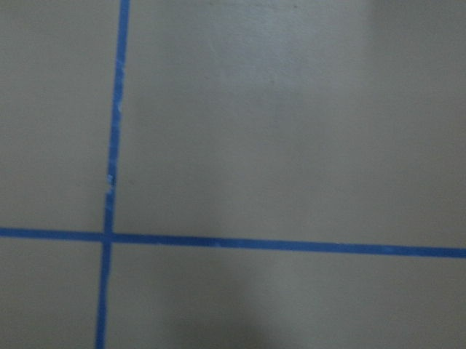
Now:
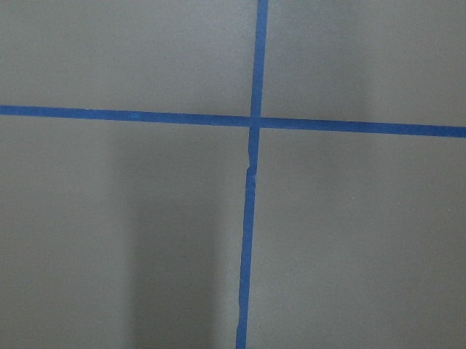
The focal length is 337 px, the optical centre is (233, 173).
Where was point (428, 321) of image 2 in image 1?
out of view
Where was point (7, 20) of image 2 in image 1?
[247, 150]
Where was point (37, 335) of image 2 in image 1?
out of view
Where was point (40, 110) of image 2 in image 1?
[284, 243]
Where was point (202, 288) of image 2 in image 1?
out of view
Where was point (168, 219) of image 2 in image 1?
out of view
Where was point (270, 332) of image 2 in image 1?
out of view
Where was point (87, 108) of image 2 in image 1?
[335, 241]
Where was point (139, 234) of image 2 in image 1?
out of view
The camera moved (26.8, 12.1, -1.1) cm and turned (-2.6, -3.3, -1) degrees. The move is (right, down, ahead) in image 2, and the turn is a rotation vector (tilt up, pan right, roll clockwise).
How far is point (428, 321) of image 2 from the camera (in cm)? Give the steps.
Same point in image 1: out of view, so can't triangulate
Estimated depth ≈ 32.2 cm
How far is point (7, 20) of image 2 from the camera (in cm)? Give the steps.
Same point in image 1: (247, 150)
Lens distortion: small
Corrected for the turn = (247, 150) rotated by (2.6, 3.3, 1) degrees = (267, 135)
Shift in x = 267 - 7 = 260 px
Pixels from centre = 267 - 233 = 34 px
Depth = (focal length · move right - pixels from centre · move ahead) / shift = (337 · 26.8 - 34 · (-1.1)) / 260 = (9031.6 - (-37.4)) / 260 = 9069 / 260 = 34.9 cm
